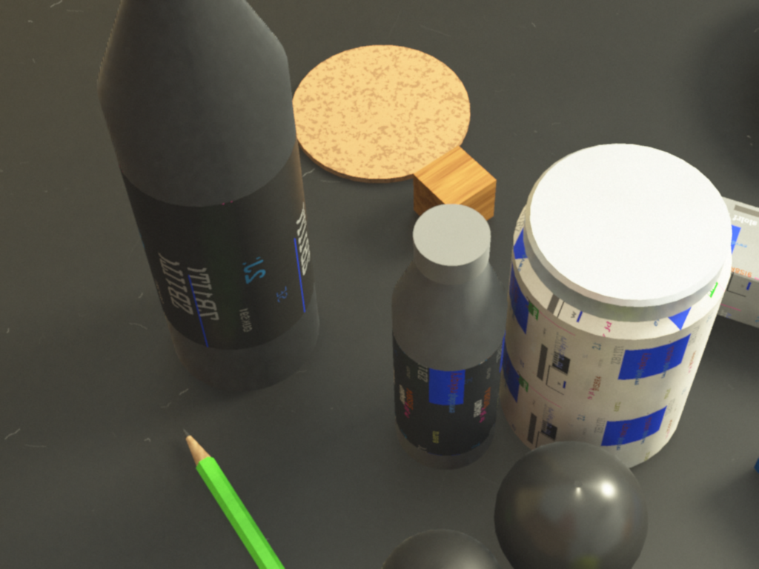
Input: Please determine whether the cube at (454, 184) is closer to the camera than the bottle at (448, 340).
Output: No
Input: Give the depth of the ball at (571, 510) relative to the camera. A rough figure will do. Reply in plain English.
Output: In this image, the depth of the ball at (571, 510) is roughly 521 mm.
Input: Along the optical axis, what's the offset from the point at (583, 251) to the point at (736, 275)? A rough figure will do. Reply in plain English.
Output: The depth of the point at (736, 275) exceeds that of the point at (583, 251) by 121 mm.
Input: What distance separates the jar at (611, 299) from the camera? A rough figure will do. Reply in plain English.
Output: The jar at (611, 299) lies at roughly 486 mm from the camera.
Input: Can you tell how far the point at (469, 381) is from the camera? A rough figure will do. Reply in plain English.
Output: Seen from the camera, the point at (469, 381) lies at a depth of 538 mm.
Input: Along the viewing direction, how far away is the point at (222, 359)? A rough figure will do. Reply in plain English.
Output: The depth of the point at (222, 359) is 608 mm.
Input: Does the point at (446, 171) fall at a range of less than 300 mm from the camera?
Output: No
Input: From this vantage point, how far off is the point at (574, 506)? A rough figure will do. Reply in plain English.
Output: Along the camera's viewing axis, the point at (574, 506) is 522 mm out.
